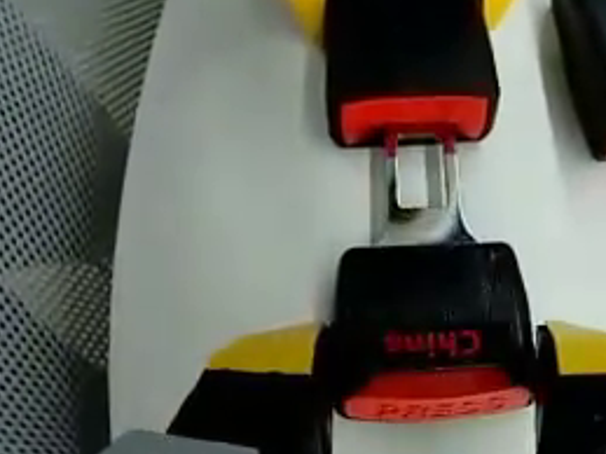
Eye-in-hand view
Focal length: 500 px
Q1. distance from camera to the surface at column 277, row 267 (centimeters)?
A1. Estimated at 14.8 cm.

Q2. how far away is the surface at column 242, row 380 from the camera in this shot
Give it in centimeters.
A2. Maybe 9.3 cm.

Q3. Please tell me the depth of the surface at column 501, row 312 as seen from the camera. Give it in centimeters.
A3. Around 11.5 cm.

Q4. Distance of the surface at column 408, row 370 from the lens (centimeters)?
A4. Around 11.5 cm.

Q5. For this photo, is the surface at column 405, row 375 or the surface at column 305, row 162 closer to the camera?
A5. I'd say the surface at column 405, row 375.

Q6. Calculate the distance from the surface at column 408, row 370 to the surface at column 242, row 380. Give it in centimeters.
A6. Close to 4.3 cm.

